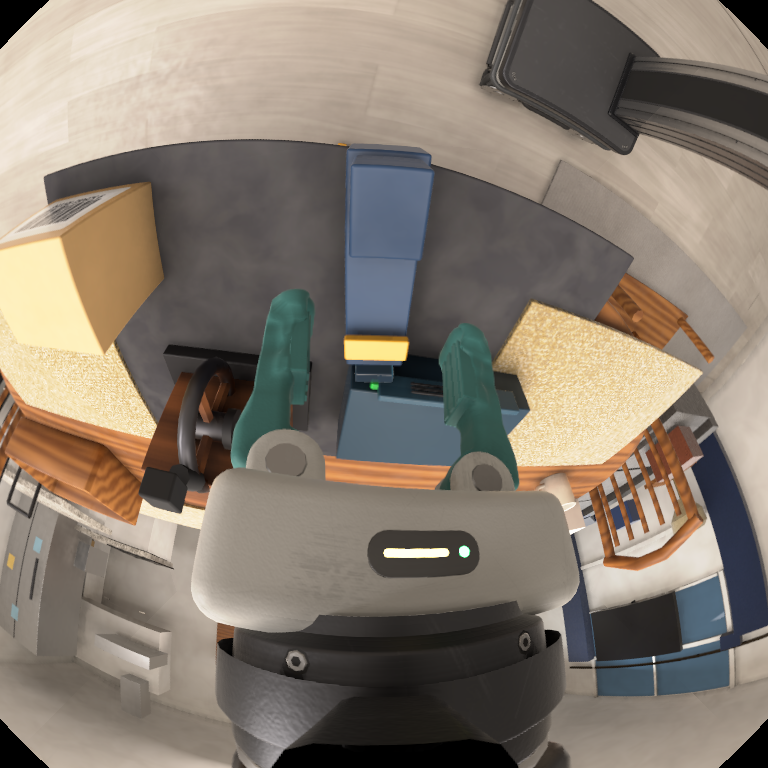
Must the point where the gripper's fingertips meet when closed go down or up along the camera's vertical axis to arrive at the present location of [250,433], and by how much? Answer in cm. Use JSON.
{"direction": "down", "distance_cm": 3.4}

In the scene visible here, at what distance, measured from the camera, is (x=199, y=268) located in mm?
234

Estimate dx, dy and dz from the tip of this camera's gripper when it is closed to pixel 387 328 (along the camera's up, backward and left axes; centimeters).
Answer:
(2.3, -12.3, -0.4)

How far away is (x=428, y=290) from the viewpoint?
0.268m

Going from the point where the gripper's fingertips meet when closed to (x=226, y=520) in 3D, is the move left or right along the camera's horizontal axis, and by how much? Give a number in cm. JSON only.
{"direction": "left", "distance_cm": 2.3}

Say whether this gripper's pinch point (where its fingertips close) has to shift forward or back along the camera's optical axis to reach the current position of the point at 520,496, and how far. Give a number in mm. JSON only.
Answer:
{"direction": "back", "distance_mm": 65}

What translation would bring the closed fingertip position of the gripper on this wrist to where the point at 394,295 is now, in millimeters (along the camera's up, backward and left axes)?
(43, -99, -9)

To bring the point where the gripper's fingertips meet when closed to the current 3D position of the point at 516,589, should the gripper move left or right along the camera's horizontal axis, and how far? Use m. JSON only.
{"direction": "right", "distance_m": 0.024}

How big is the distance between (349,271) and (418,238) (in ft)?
0.231

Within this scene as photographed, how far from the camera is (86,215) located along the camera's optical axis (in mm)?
110

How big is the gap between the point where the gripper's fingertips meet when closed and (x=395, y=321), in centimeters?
12.1

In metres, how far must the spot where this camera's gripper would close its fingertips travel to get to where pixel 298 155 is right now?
0.163

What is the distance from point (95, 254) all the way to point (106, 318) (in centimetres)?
5.0

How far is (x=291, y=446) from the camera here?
0.218ft

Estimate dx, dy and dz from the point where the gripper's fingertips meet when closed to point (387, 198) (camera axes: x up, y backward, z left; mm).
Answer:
(68, -9, -3)

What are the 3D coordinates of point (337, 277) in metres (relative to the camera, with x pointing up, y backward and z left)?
(0.093, -0.255, 0.041)

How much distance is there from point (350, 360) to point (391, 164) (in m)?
0.175

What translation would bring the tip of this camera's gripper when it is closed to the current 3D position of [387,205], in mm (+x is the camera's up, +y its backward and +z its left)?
(65, -12, -3)

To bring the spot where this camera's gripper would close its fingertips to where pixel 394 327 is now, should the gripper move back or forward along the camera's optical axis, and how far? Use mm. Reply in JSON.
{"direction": "forward", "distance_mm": 122}

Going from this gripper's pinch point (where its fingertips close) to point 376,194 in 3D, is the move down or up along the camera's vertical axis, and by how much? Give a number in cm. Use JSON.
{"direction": "up", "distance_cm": 6.9}
